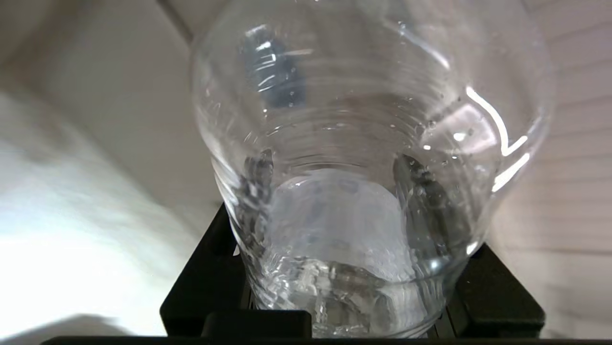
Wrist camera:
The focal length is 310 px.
Does pixel (105, 53) or pixel (161, 280) sit farther from the camera?
Pixel (161, 280)
Does pixel (91, 274) or pixel (29, 46) sit farther from the camera?
Pixel (91, 274)
Give me the direct distance from pixel (29, 46) to pixel (84, 277).
55.4cm
What's the z-distance of pixel (84, 277) from the camera?
78.1cm
Now find how far pixel (161, 280) is from pixel (95, 264).
17.0cm
Along the viewing direction, how far away is pixel (81, 236)?
77.6cm
